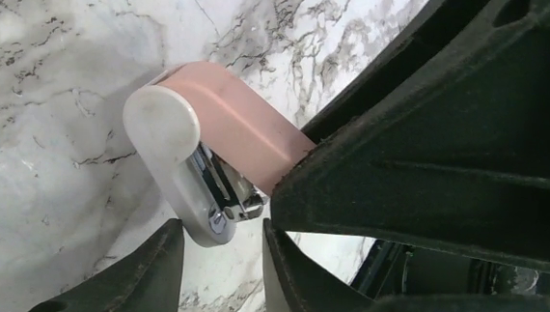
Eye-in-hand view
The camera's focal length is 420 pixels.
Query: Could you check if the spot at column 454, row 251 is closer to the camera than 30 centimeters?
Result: Yes.
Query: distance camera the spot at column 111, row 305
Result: Approximately 7.1 centimeters.
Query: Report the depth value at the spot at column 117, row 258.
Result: Approximately 16.2 centimeters.
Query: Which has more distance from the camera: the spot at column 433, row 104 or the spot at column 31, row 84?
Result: The spot at column 31, row 84.
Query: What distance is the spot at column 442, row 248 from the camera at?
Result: Approximately 11.8 centimeters.
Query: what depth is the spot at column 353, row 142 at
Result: Approximately 11.2 centimeters.
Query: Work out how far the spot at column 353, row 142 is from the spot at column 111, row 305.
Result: Approximately 7.1 centimeters.
